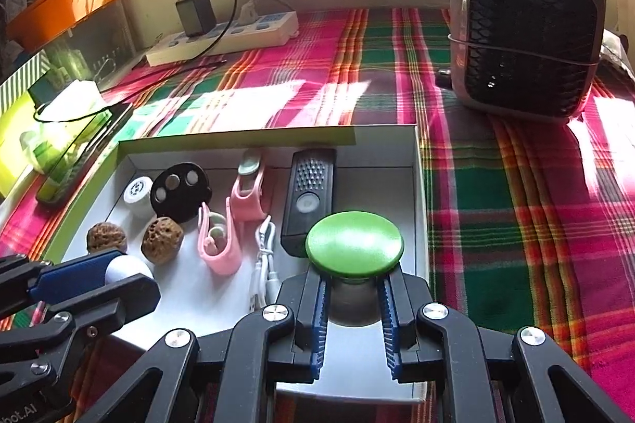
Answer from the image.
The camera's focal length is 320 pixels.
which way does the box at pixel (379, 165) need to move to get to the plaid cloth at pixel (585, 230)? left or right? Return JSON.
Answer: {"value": "right"}
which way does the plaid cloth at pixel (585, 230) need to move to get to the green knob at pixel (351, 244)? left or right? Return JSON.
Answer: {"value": "left"}
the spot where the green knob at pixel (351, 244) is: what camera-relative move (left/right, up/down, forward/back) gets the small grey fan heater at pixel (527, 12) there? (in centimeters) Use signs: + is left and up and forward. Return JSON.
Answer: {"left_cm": 11.7, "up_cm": -12.9, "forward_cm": -6.7}
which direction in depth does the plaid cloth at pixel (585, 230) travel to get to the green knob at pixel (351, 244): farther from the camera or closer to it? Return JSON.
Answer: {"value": "closer"}
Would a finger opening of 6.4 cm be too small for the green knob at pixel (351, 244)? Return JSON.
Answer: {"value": false}
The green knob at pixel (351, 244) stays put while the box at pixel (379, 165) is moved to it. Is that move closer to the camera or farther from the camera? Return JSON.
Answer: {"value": "closer"}
